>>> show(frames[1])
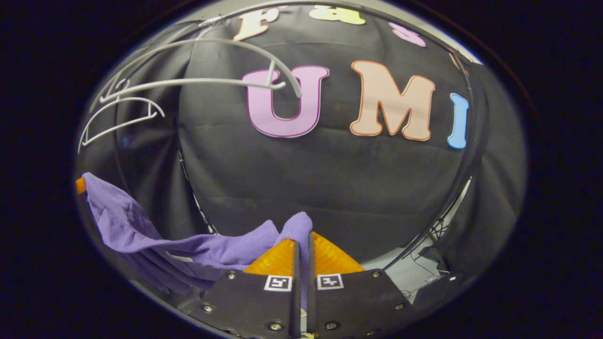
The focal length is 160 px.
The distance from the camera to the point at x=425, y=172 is 49 cm.
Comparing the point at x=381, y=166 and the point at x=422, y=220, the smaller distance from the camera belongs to the point at x=381, y=166.
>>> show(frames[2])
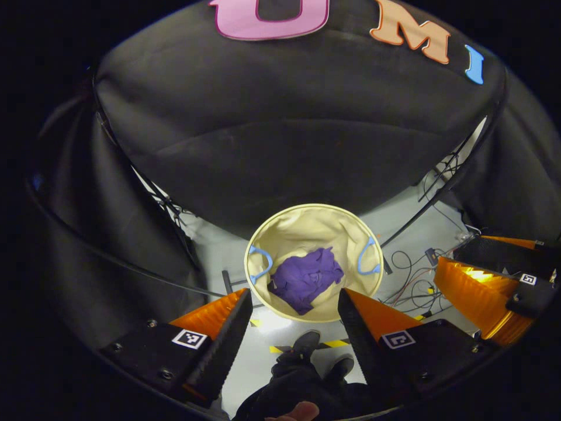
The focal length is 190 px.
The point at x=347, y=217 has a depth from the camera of 50 cm.
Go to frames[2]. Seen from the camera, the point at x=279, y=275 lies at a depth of 68 cm.
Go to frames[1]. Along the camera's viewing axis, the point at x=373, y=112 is 41 cm out.
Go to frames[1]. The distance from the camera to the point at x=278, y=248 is 11 cm.
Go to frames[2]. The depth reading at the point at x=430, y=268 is 78 cm.
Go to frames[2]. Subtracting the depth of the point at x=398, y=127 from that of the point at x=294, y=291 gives 20 cm.
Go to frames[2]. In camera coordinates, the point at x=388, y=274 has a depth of 81 cm.
